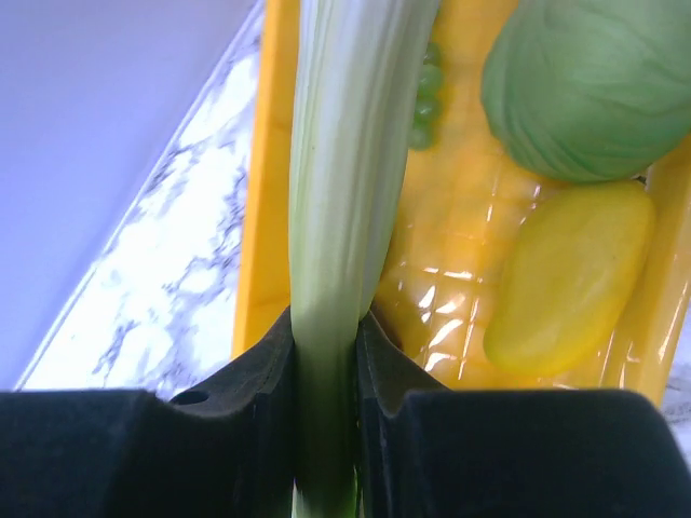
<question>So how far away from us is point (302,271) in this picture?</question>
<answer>105 millimeters</answer>
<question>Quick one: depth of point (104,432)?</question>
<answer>32 millimeters</answer>
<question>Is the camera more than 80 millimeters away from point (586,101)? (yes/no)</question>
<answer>Yes</answer>
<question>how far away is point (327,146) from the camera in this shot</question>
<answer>96 millimeters</answer>
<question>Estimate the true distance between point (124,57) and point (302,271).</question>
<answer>299 millimeters</answer>
